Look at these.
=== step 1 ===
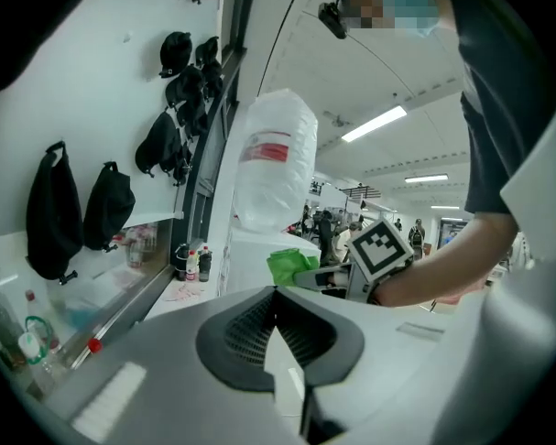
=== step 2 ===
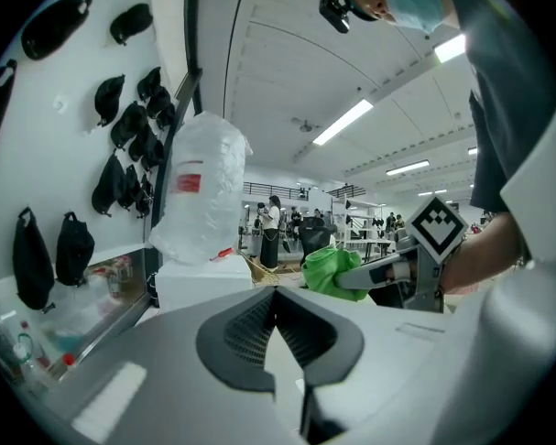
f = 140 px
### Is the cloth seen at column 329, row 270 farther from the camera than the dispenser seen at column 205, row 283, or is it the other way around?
The dispenser

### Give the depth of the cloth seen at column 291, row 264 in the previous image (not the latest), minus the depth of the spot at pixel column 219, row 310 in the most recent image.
7.2 inches

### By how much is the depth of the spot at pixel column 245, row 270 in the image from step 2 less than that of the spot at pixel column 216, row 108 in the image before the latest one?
16.0 inches

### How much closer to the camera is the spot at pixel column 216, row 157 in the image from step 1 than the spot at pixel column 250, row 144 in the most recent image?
56.0 inches

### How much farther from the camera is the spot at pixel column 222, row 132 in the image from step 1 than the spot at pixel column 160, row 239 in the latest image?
44.6 inches

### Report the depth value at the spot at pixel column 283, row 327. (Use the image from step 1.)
3.7 inches

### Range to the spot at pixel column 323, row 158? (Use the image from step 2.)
138.7 inches

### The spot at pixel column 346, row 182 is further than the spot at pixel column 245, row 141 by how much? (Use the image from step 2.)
170.1 inches

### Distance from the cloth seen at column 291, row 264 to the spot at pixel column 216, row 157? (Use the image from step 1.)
71.2 inches

